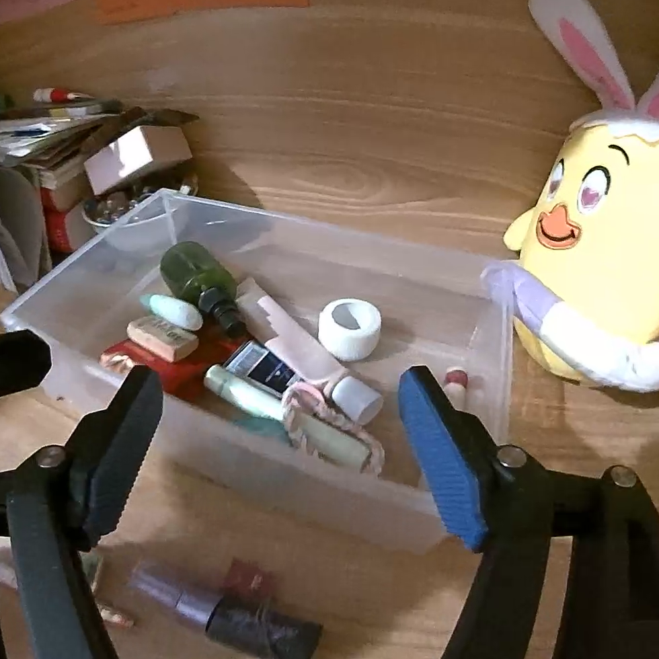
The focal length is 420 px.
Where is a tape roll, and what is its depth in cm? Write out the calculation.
Pixel: (350, 325)
Endpoints: (318, 329), (380, 329)
Apparent size = 380 - 318 = 62 px
Real size ≈ 4.0 cm
Distance from the camera = focal length * real size / apparent size = 420 * 4.0 / 62 = 27.1 cm
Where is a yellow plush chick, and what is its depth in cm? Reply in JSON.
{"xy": [619, 231], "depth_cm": 16.5}
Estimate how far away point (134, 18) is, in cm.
32.2
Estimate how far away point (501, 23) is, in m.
0.235
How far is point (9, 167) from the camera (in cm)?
29.2
